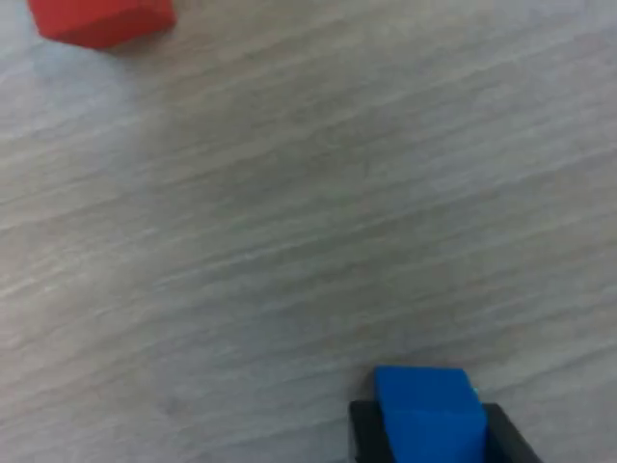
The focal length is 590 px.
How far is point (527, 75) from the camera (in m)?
0.152
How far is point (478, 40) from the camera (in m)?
0.151
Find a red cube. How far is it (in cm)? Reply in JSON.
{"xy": [101, 19], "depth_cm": 13.2}
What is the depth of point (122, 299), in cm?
17.4
